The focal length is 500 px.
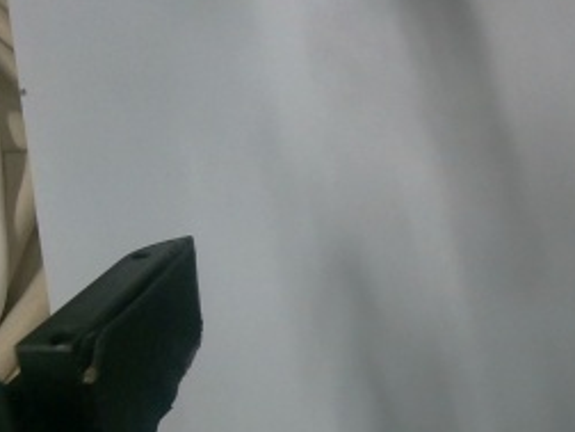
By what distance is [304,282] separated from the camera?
16.9cm

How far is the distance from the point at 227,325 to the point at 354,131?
3.15 inches

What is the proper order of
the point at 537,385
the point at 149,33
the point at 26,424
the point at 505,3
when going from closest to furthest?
the point at 26,424
the point at 537,385
the point at 505,3
the point at 149,33

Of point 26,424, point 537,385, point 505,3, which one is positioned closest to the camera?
point 26,424

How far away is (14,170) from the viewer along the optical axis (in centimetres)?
25.0

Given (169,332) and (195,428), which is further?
(195,428)

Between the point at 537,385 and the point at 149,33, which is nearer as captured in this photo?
the point at 537,385

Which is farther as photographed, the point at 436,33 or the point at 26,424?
the point at 436,33

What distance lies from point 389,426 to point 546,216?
88 millimetres

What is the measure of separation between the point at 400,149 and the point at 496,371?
8.1 cm

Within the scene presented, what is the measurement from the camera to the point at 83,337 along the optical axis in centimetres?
6.6

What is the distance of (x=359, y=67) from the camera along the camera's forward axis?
0.584 feet

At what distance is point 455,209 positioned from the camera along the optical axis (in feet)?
0.54

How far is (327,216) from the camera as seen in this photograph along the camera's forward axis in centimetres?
17.1

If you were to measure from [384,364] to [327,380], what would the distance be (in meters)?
0.02

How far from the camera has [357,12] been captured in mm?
182

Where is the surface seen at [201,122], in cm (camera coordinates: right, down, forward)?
(-3.0, -3.3, 18.4)

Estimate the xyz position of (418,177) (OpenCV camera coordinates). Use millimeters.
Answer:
(46, -13, 168)

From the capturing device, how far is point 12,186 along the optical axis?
0.25m

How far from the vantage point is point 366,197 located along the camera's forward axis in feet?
0.56

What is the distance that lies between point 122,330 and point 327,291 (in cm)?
10.3

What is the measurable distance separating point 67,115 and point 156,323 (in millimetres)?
138

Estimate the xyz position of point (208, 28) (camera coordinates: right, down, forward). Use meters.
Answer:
(-0.028, -0.068, 0.190)
